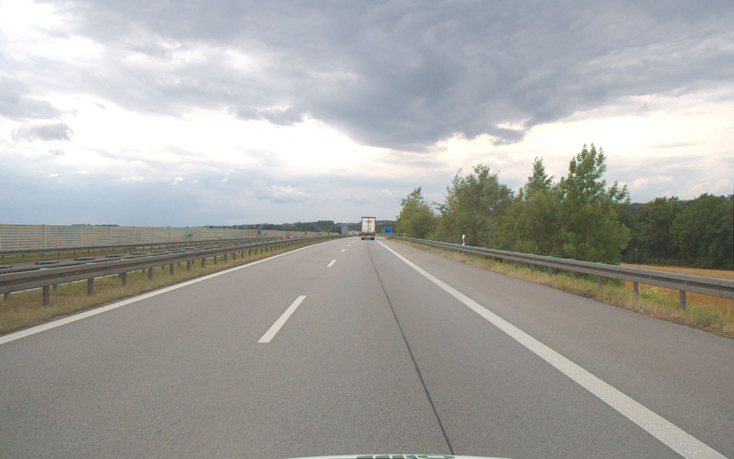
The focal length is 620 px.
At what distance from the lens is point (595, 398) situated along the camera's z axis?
18.8ft

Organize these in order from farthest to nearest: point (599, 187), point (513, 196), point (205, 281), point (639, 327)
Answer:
point (513, 196), point (599, 187), point (205, 281), point (639, 327)

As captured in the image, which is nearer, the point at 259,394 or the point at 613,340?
the point at 259,394

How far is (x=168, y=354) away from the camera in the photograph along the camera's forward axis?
7.57m

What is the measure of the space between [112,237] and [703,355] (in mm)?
52091

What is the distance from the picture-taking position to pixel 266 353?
298 inches

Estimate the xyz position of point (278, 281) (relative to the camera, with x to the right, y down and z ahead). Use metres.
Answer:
(-2.78, 1.56, 18.24)

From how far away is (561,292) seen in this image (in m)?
15.6

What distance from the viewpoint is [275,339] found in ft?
28.2

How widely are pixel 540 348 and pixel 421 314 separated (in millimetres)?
3407

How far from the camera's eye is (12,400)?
5.47 m

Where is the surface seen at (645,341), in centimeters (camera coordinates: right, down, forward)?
(385, 156, 872)

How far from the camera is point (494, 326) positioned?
9.87 m

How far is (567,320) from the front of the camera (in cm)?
1067

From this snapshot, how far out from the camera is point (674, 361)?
24.2 ft

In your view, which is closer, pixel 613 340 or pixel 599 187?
pixel 613 340

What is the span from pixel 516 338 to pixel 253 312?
4954 mm

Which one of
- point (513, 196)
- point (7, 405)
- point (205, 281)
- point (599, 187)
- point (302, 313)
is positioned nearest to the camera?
point (7, 405)

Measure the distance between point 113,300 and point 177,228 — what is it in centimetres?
5827

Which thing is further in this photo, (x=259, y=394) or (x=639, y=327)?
(x=639, y=327)

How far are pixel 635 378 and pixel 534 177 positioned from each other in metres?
43.7

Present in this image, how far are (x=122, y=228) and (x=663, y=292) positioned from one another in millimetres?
49375

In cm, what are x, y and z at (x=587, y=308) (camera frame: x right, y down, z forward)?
(430, 158, 1240)
